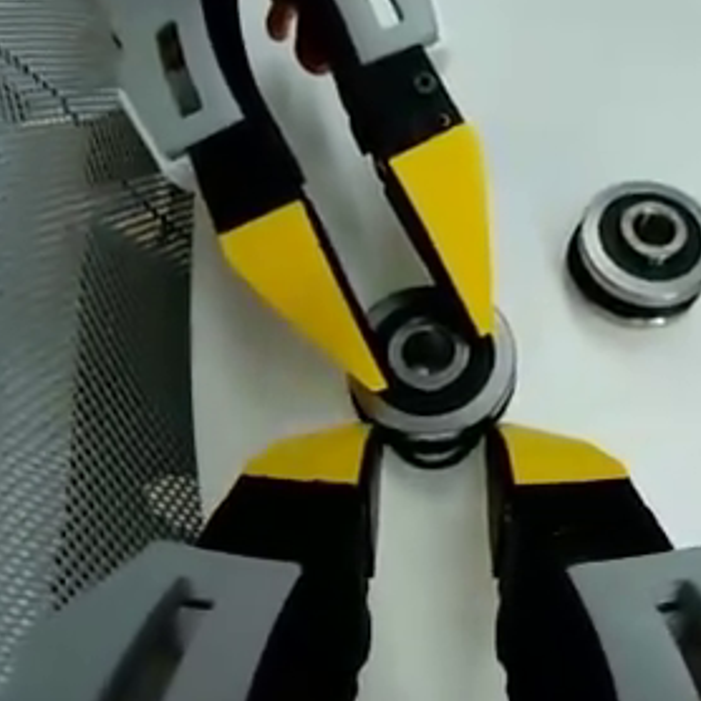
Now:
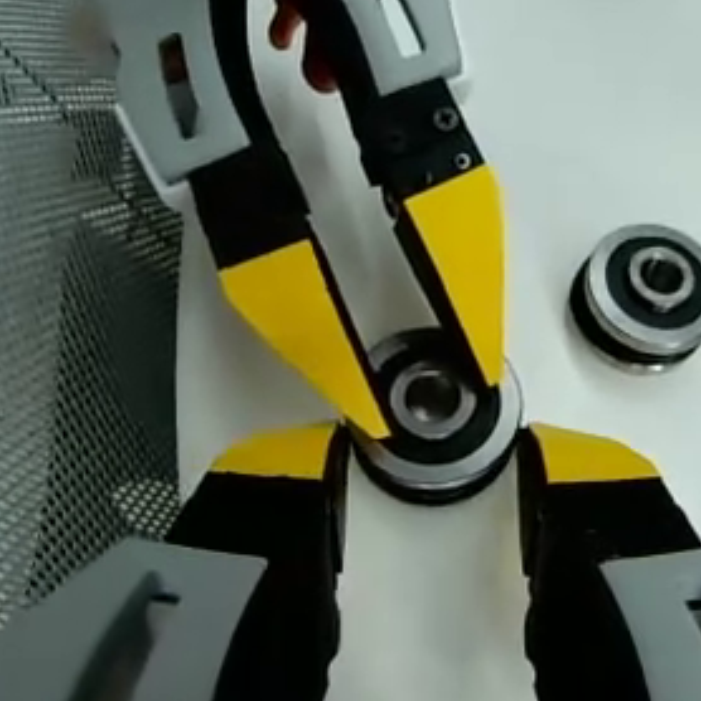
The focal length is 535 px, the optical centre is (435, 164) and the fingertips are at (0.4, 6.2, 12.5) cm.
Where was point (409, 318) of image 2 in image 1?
[406, 278]
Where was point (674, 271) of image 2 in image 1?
[666, 224]
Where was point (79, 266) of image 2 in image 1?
[96, 259]
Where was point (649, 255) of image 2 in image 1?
[641, 210]
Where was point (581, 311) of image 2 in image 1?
[577, 268]
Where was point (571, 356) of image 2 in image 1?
[569, 313]
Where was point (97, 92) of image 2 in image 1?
[104, 93]
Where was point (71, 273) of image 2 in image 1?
[89, 266]
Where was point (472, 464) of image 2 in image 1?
[469, 414]
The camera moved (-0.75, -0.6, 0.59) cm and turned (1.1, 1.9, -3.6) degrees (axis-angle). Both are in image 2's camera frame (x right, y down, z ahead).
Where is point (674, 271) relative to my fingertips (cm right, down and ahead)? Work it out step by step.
Match in image 1: (666, 224)
Lens distortion: too large to triangulate
Depth ≈ 13.8 cm
Right of the camera ≈ 6.7 cm
Down from the camera ≈ 3.0 cm
Offset = (right, down, depth) - fingertips = (6.7, 3.0, 13.8) - (0.4, 6.2, 12.5) = (6.3, -3.2, 1.3) cm
Is that point where the fingertips would close? no
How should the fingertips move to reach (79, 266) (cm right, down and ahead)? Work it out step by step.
Match in image 1: (96, 259)
Lens distortion: too large to triangulate
Depth ≈ 15.3 cm
Right of the camera ≈ -12.3 cm
Down from the camera ≈ 3.5 cm
Offset = (right, down, depth) - fingertips = (-12.3, 3.5, 15.3) - (0.4, 6.2, 12.5) = (-12.7, -2.7, 2.8) cm
Is that point where the fingertips would close? no
